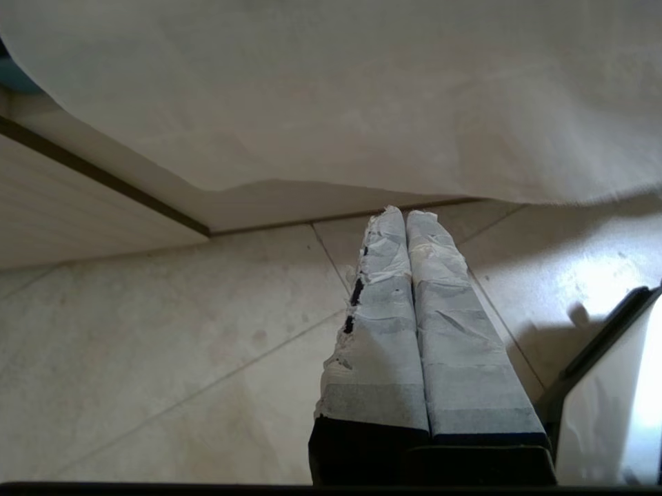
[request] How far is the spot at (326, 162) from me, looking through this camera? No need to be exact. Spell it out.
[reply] forty centimetres
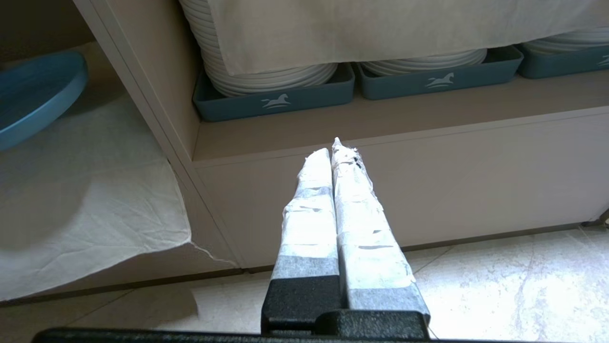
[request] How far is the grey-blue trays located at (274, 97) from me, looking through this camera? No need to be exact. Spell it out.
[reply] forty-six centimetres
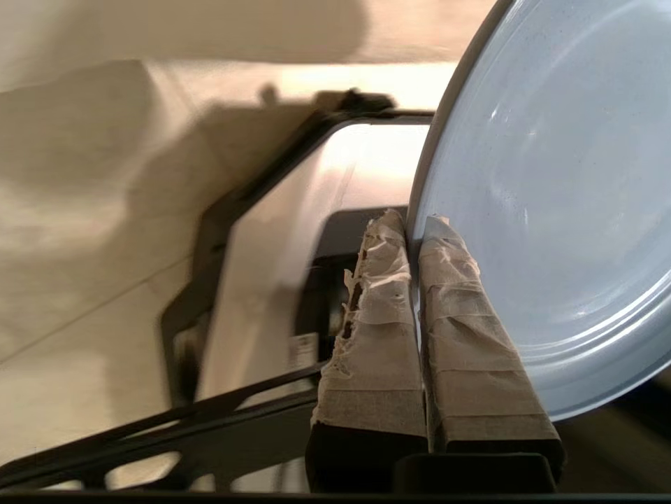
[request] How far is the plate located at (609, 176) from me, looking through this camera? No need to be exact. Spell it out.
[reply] seventeen centimetres
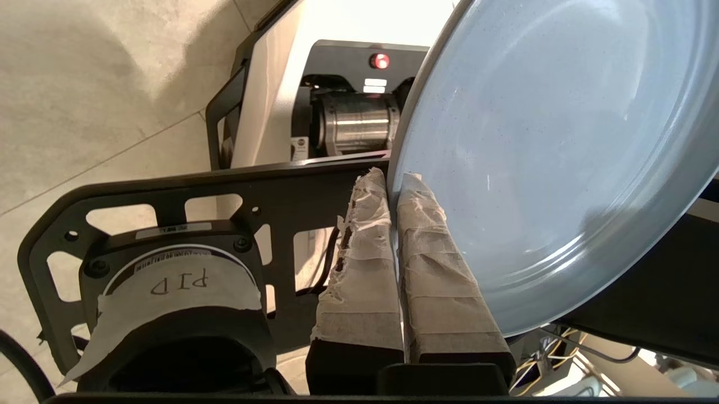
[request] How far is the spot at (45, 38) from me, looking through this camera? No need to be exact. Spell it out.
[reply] sixty-five centimetres
